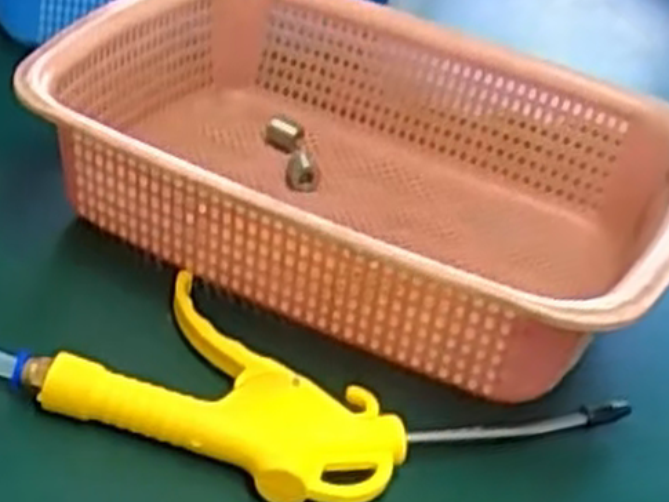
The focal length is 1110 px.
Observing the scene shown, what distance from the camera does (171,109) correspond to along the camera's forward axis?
61.4cm

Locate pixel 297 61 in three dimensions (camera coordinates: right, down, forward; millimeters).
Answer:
(-21, -107, 622)

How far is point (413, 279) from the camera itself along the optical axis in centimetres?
42.8

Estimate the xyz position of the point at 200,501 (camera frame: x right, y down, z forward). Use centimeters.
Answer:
(-4.9, 9.2, 40.6)

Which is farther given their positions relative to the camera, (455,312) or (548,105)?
(548,105)

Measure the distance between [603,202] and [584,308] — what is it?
0.18m

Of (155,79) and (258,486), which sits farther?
(155,79)

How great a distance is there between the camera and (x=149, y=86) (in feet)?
1.93

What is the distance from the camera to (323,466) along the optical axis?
412 mm

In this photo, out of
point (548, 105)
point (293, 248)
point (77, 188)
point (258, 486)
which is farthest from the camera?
point (548, 105)

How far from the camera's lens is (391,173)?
2.018 feet

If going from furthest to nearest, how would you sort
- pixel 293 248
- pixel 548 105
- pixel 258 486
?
pixel 548 105 > pixel 293 248 > pixel 258 486

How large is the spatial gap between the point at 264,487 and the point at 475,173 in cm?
25.9

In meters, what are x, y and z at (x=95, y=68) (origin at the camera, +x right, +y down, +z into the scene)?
(-0.119, -0.091, 0.540)

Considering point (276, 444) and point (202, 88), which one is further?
point (202, 88)

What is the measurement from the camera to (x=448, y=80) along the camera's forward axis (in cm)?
59.9

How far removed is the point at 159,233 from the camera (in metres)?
0.49

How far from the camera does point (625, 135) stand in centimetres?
56.1

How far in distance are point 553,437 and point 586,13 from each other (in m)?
0.51

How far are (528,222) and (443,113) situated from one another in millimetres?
74

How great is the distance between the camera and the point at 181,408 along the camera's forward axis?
0.42 m

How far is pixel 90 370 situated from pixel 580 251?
0.27 metres

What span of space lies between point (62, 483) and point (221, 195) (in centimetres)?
12.8
